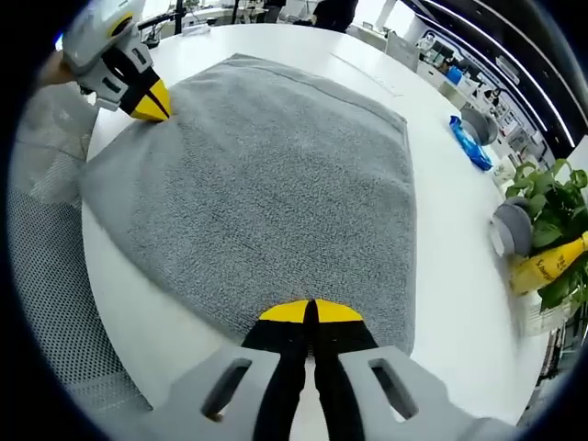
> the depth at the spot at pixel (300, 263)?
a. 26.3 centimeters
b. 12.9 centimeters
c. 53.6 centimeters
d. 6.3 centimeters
b.
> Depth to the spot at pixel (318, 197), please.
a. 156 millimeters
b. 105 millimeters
a.
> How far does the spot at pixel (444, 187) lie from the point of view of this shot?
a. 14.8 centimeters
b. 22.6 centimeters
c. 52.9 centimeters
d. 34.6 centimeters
b.
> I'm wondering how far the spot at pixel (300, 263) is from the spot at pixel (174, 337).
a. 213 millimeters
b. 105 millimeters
b.
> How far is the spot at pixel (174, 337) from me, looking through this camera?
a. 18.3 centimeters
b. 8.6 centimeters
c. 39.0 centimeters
b.
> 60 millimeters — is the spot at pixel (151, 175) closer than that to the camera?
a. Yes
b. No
b.
